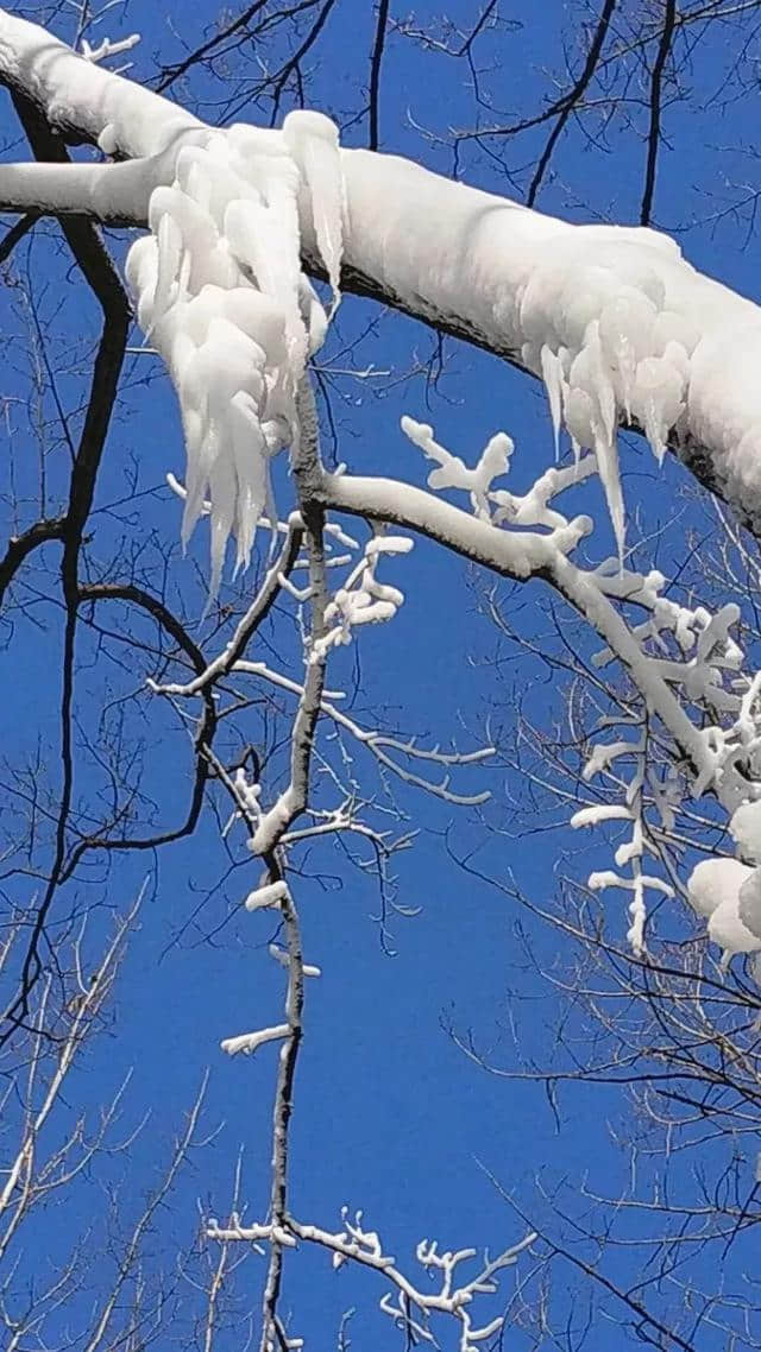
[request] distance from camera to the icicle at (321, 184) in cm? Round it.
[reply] Around 207 centimetres.
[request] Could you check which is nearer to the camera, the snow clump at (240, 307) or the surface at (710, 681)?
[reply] That's the snow clump at (240, 307).
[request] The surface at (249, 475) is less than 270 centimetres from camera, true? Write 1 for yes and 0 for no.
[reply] 1
